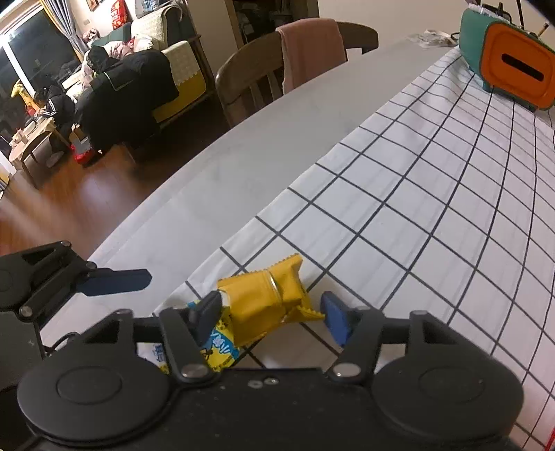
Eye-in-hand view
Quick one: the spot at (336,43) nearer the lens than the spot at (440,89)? No.
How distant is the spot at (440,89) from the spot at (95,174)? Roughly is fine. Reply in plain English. Taking depth into account, the spot at (95,174) and the spot at (440,89) are 2096 millimeters apart.
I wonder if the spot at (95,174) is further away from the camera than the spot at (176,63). Yes.
